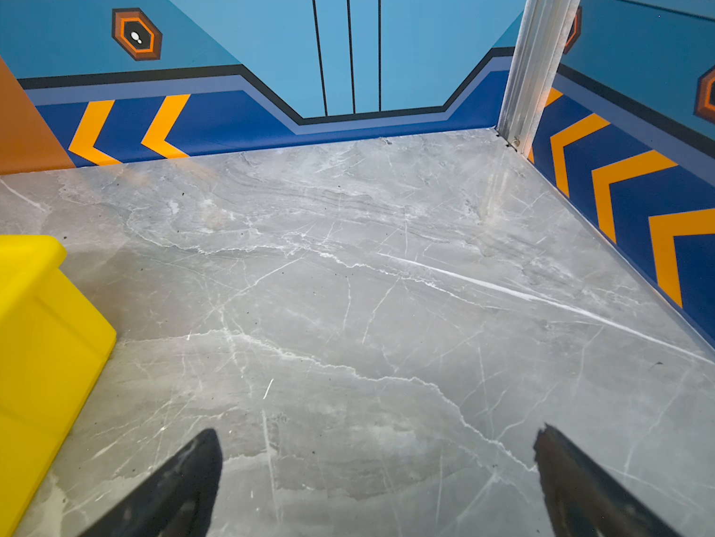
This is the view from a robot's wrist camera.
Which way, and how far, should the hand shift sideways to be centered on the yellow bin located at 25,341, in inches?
Approximately 6.4 inches left.
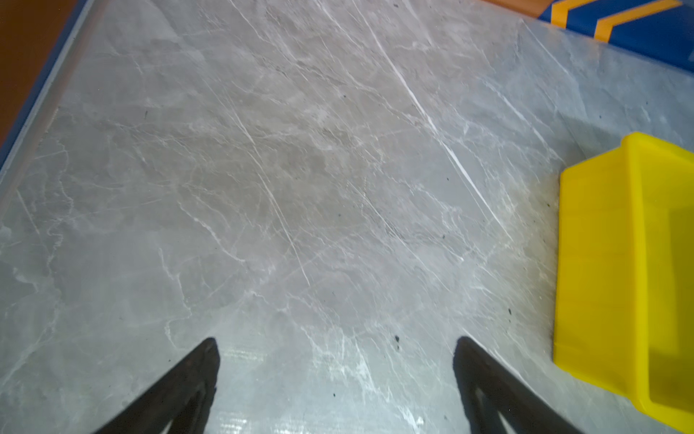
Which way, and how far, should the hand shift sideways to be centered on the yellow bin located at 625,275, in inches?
Approximately 10.0 inches right.
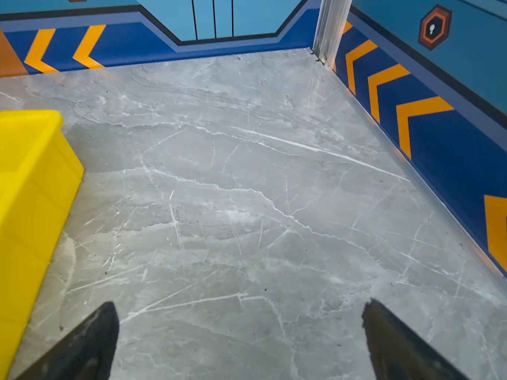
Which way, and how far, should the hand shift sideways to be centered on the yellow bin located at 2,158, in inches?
Approximately 10.3 inches left.
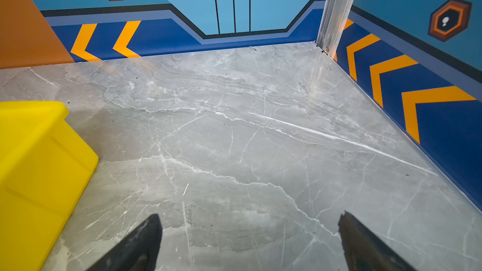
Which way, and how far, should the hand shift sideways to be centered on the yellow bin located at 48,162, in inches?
Approximately 6.5 inches left.
